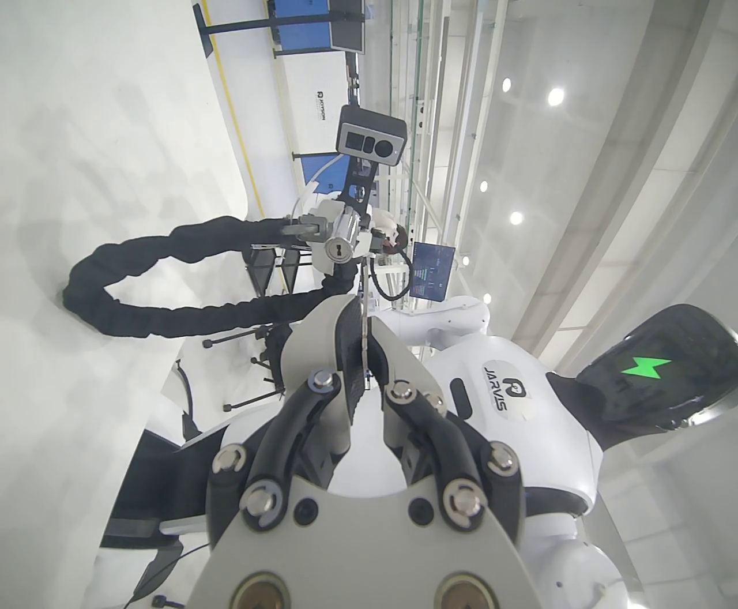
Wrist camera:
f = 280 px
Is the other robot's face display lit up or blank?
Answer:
It is lit up, showing a lightning bolt symbol.
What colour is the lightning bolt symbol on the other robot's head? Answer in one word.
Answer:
Green
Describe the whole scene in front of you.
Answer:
Your gripper's jaws are in the foreground, and beyond them is a white robot with a dark head and the word JARVIS on its body. A cylinder lock and a black fabric-covered loop are near the gripper, with a small camera-like device close by. The background is a bright indoor space with ceiling lights, a pale floor and a monitor, and the view is turned on its side.
How far are the keyhole at pixel (338, 249) and the surface at (483, 59) from each other? (Unit: m) Leave out the unit.
Answer:
5.07
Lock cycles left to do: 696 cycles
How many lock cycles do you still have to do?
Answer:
I still have 696 lock cycles to do.
I'd like the distance from the camera to the keyhole at pixel (338, 249). (Unit: m) Leave out the unit.
Answer:
0.17
